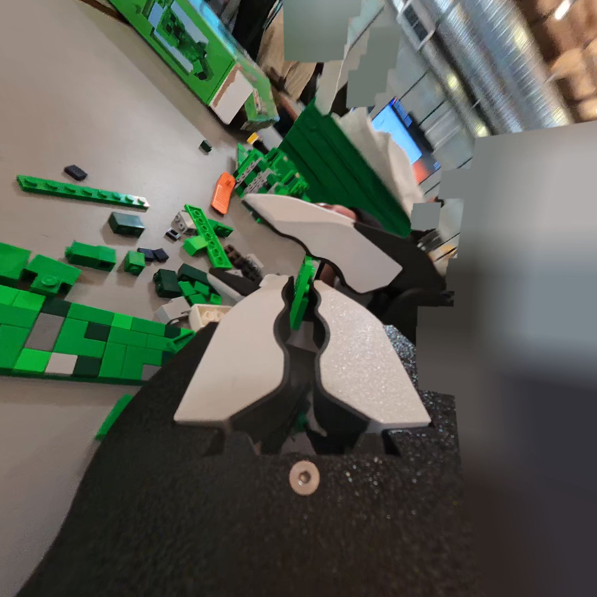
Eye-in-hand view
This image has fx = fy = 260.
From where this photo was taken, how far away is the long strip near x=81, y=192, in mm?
Somewhere near 151 mm.
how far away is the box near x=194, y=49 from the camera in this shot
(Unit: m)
I'd estimate 0.358 m.
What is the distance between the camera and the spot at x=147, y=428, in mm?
I'd say 62 mm.
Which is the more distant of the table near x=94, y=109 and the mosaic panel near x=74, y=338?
The table is further.
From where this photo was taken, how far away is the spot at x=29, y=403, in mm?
Roughly 92 mm from the viewpoint.
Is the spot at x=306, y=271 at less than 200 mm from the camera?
Yep
